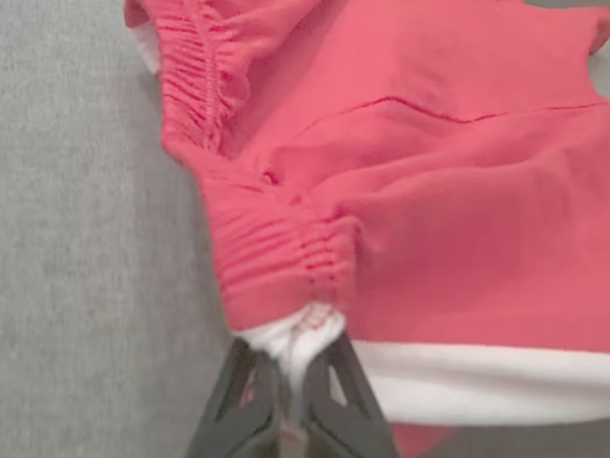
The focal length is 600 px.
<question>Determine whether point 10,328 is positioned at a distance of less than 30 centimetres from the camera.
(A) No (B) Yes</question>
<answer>B</answer>
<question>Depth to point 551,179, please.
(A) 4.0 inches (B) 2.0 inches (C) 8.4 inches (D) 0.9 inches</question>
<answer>C</answer>
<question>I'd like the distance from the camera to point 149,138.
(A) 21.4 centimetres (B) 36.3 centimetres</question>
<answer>A</answer>
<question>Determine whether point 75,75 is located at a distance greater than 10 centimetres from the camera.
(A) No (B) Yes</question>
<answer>B</answer>
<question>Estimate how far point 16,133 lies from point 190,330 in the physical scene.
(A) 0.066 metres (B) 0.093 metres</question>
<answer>B</answer>
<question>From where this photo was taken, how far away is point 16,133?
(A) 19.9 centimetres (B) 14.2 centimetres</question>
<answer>A</answer>
